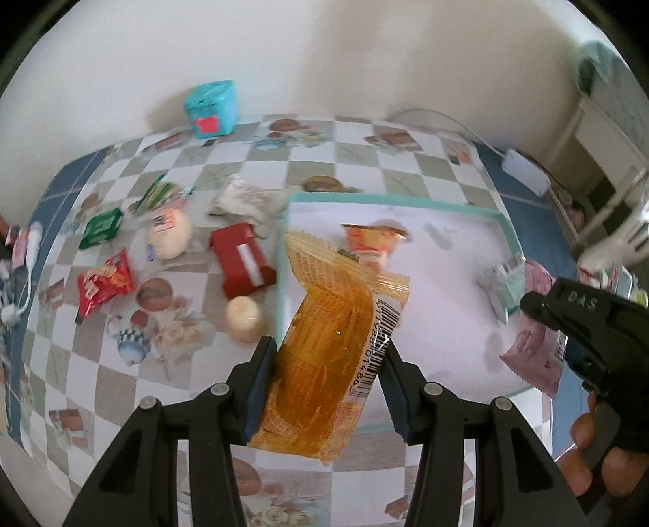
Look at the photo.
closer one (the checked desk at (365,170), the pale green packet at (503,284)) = The pale green packet.
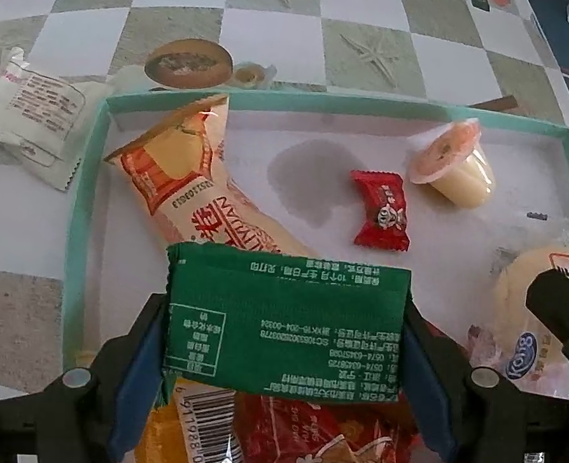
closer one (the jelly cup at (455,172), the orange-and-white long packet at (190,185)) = The orange-and-white long packet.
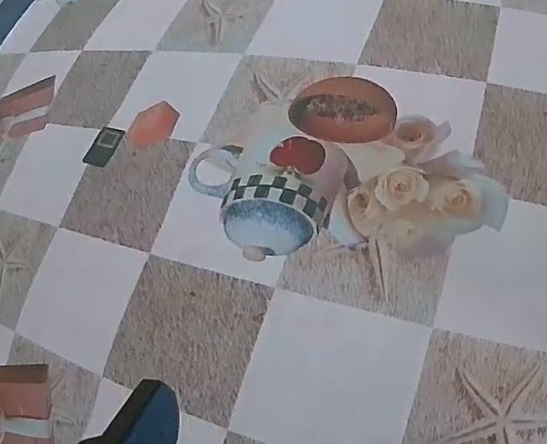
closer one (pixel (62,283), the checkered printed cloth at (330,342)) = The checkered printed cloth at (330,342).
